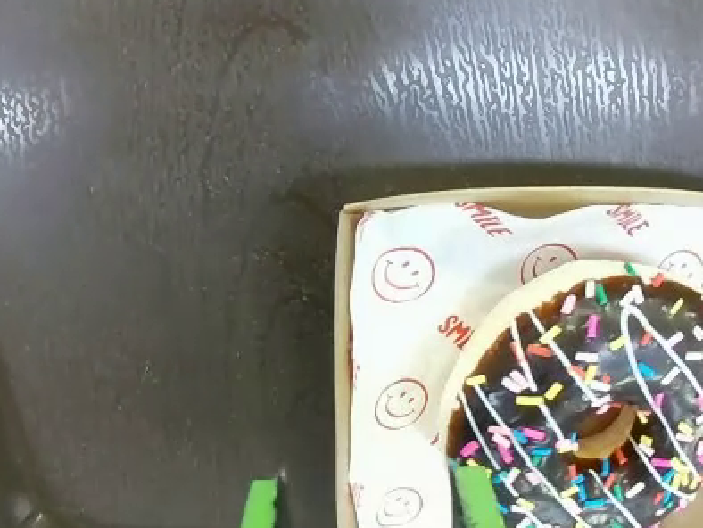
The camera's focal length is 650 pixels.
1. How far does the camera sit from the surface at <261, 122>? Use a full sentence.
The distance from the camera to the surface at <261, 122> is 0.18 m.
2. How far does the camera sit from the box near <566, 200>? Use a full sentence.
The distance from the camera to the box near <566, 200> is 0.16 m.
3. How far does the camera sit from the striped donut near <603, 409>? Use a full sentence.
The distance from the camera to the striped donut near <603, 409> is 0.17 m.
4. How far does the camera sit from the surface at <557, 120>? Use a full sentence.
The distance from the camera to the surface at <557, 120> is 0.18 m.
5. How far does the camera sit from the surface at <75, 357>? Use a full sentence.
The distance from the camera to the surface at <75, 357> is 0.21 m.
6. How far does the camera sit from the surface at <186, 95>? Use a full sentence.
The distance from the camera to the surface at <186, 95> is 0.18 m.
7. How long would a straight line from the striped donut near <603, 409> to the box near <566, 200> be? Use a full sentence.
Going straight from the striped donut near <603, 409> to the box near <566, 200> covers 0.06 m.
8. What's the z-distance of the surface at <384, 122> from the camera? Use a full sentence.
The range from the camera to the surface at <384, 122> is 0.18 m.
